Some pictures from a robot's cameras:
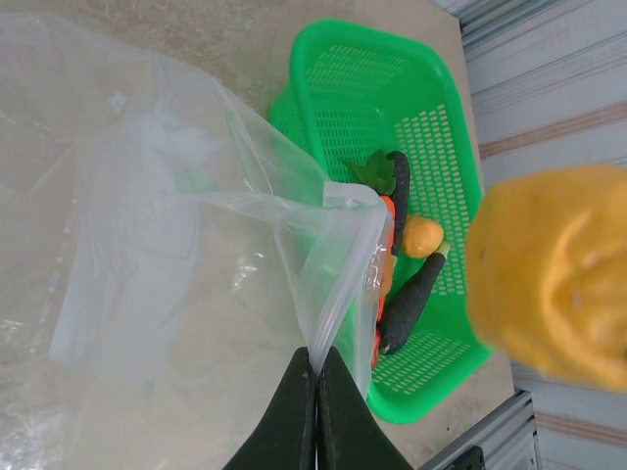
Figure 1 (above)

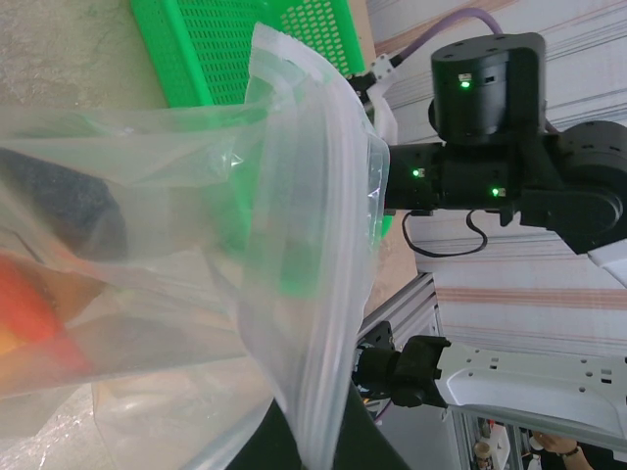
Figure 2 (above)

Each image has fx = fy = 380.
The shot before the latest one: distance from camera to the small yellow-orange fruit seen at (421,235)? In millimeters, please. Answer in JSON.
{"result_mm": 479}
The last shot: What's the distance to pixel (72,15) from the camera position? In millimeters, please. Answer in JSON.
{"result_mm": 323}
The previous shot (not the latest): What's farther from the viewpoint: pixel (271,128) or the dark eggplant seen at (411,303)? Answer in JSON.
{"result": "dark eggplant seen at (411,303)"}
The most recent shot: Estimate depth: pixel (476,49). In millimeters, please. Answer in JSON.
{"result_mm": 263}
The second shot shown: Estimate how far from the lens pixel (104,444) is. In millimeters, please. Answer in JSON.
{"result_mm": 318}
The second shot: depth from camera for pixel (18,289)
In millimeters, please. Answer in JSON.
{"result_mm": 275}
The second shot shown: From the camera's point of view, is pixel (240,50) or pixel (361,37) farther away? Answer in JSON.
{"result": "pixel (361,37)"}
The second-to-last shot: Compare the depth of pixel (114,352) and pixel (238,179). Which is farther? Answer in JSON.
{"result": "pixel (238,179)"}
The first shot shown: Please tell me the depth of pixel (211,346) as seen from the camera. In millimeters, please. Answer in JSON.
{"result_mm": 334}
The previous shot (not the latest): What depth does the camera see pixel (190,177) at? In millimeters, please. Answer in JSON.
{"result_mm": 338}
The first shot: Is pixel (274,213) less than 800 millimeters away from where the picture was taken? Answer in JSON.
{"result": true}
